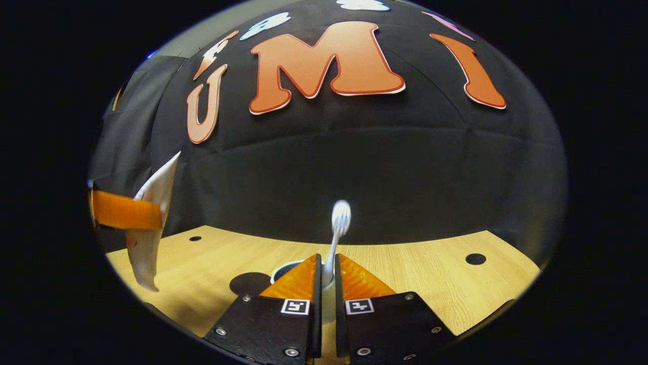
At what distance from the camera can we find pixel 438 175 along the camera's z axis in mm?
277

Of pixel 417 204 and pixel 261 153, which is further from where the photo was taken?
pixel 261 153

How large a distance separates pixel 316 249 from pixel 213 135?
48.8 centimetres

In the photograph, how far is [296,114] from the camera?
1.029 feet

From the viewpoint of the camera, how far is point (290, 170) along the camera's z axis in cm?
36.1

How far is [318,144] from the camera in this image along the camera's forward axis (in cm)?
32.4

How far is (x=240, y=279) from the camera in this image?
0.242m

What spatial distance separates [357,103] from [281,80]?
19.1 cm

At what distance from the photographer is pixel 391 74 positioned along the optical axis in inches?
8.94

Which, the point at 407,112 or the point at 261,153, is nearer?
the point at 407,112

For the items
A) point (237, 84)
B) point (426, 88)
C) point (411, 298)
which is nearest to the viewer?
point (411, 298)

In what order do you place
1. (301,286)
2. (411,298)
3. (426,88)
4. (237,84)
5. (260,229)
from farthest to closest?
1. (260,229)
2. (237,84)
3. (426,88)
4. (301,286)
5. (411,298)

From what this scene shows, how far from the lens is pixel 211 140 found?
40.4 centimetres

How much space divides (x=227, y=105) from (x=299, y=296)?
1.688ft

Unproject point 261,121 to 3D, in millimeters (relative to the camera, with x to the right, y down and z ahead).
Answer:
(-152, -177, 339)

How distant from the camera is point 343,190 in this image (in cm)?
34.4

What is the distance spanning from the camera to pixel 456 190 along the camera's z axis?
27.3cm

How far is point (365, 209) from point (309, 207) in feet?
0.434

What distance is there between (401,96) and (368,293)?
346 millimetres

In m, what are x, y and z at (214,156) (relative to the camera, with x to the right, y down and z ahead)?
(-0.350, -0.108, 0.418)

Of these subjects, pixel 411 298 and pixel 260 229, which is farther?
pixel 260 229

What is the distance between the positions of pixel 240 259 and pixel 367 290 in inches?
14.44

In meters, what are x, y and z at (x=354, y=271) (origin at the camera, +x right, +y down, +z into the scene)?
(0.023, 0.076, 0.110)
